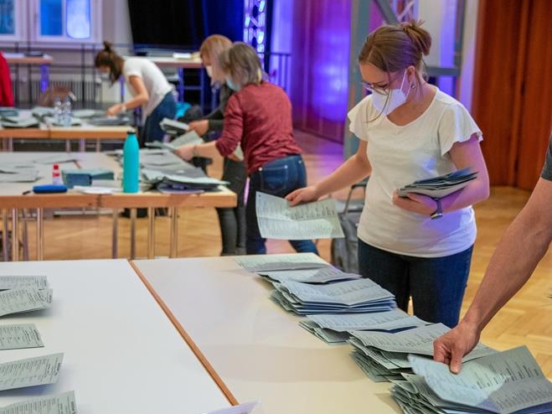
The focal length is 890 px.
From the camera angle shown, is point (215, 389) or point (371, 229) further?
point (371, 229)

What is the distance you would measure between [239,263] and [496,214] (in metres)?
5.16

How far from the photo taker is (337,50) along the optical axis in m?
11.8

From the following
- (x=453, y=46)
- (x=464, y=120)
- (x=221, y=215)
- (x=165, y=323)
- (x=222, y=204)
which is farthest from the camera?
(x=453, y=46)

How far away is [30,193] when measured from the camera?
3855 millimetres

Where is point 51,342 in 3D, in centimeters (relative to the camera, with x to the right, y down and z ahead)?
(-51, 31, 201)

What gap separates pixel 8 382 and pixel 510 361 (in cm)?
99

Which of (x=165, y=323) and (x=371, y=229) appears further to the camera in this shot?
(x=371, y=229)

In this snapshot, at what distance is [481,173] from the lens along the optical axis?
2589mm

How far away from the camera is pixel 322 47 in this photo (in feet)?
40.6

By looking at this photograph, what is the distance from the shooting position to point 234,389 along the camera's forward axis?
1.75 m

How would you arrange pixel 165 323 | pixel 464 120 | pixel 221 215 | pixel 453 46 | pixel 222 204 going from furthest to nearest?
pixel 453 46, pixel 221 215, pixel 222 204, pixel 464 120, pixel 165 323

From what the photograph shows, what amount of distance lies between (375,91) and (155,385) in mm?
1277

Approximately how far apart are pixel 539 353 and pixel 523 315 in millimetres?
594

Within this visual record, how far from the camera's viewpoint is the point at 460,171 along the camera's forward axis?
241 cm

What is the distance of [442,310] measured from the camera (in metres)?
2.73

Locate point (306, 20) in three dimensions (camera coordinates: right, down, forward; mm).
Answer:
(438, -2710, 12996)

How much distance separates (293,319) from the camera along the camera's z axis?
2218 mm

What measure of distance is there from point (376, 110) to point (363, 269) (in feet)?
1.70

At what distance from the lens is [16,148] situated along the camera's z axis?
948 cm

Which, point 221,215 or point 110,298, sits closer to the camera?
point 110,298

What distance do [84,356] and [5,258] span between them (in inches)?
117

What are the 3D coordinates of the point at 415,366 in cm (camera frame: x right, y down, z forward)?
(26, 30, 168)
